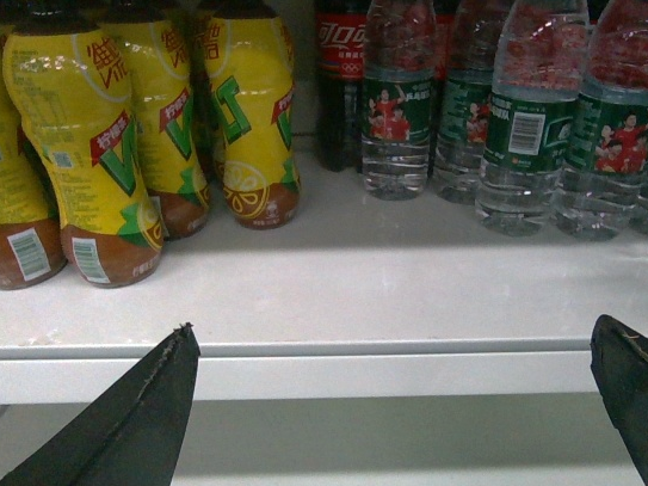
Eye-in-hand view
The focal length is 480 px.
How far is point [281, 270] from where the picture was taken, in meters?
Answer: 0.368 m
Give the depth of the shelf at [338, 324] relative to the camera. Give it in meters.
Answer: 0.316 m
Guess how far point [26, 295] is from the lens. Give it in meters.
Answer: 0.348 m
depth from camera for point [217, 22]
Give it in meters.
Answer: 0.336 m
Is the separation between point [345, 139] and the camera under 0.7 m? Reply YES or NO.
Answer: YES
Say how far point [217, 22] is from the shelf at [338, 324]. Give it in meters.
Answer: 0.225 m
distance camera point [477, 190]
Give it in meters.
Answer: 0.415 m
